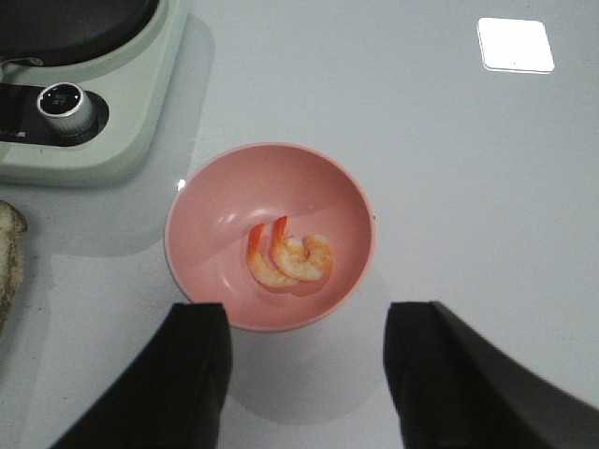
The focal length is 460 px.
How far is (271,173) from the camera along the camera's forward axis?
34.6cm

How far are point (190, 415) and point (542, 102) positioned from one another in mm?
451

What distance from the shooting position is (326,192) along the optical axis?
340 millimetres

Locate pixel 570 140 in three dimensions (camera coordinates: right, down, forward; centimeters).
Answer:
(24.1, -6.4, 40.9)

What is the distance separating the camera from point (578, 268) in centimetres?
35.3

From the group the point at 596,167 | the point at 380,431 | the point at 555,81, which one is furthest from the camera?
the point at 555,81

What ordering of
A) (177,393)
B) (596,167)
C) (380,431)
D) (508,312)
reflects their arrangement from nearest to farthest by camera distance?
(177,393) < (380,431) < (508,312) < (596,167)

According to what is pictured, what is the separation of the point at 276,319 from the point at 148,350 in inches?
8.96

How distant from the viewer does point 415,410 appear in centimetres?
8.5

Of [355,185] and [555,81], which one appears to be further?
[555,81]

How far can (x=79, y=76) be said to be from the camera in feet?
1.161

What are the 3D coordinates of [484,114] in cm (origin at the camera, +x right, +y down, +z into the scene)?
(17.0, -9.0, 42.1)

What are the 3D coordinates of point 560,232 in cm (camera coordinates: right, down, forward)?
(20.8, 1.5, 36.7)

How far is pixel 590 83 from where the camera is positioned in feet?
1.446

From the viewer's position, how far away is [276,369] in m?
0.316

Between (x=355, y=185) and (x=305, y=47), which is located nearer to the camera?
(x=355, y=185)

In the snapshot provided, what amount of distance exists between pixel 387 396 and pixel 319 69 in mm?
295

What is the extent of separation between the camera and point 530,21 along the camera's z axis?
479 mm

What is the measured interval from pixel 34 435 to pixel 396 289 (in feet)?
0.852

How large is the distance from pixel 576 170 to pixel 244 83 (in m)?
0.301

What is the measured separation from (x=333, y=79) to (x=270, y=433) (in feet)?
1.005

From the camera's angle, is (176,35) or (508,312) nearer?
(508,312)

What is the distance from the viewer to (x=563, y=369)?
0.318 m
